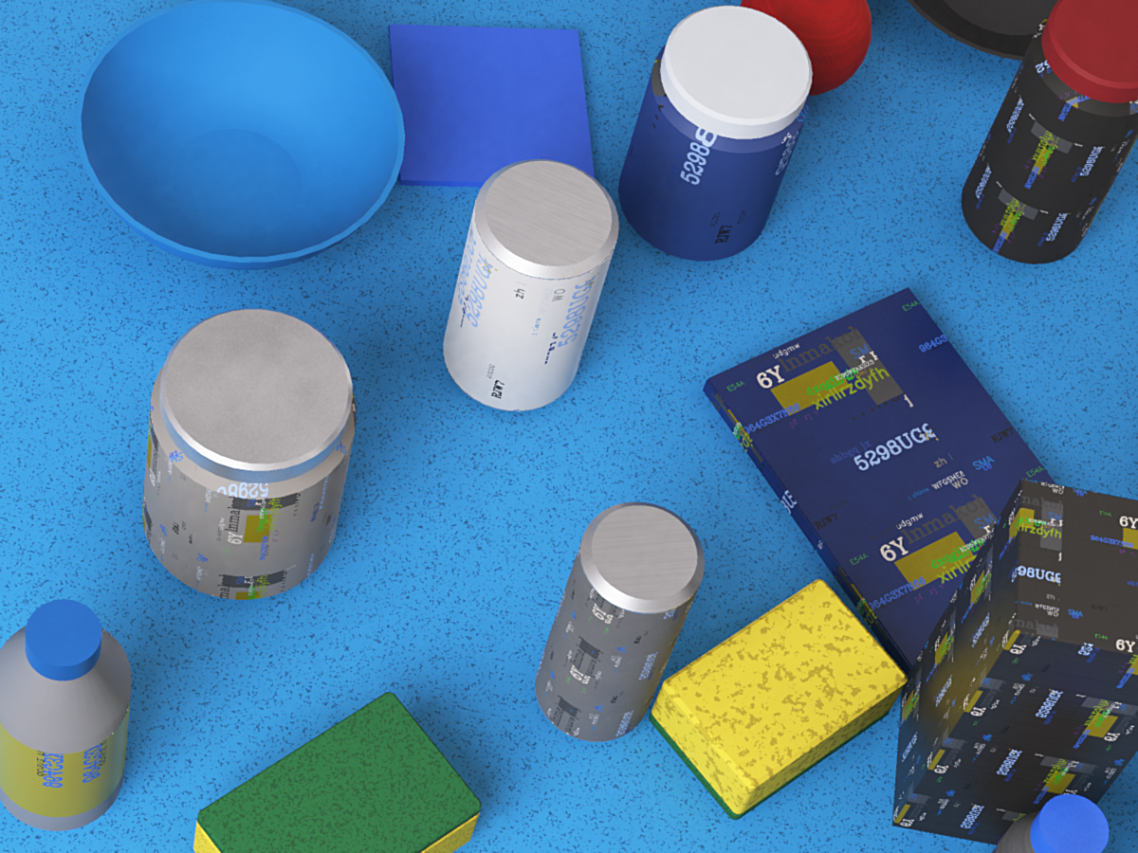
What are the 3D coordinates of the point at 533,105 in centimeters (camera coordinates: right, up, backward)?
(-1.8, 16.4, -150.9)

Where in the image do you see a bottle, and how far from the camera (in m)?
(63, 717), 1.187 m

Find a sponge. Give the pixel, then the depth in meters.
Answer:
[777, 698], 1.317 meters

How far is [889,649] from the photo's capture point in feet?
4.524

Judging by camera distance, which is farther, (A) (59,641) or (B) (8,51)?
(B) (8,51)

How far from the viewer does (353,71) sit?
1.458 metres

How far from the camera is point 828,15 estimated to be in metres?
1.496

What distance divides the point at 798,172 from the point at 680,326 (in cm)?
12.0

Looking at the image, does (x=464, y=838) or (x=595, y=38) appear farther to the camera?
(x=595, y=38)

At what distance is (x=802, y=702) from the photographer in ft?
4.323

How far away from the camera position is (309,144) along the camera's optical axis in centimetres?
147.1

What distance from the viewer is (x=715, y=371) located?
57.01 inches

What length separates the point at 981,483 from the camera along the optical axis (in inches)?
56.16

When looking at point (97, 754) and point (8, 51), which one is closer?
point (97, 754)

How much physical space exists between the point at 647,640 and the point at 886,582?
0.186m

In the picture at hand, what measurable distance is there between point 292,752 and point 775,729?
0.702 ft

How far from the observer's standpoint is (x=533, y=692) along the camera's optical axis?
134.1 centimetres

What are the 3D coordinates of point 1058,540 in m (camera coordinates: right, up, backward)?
(0.199, -0.046, -1.198)

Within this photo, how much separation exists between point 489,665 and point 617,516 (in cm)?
13.9
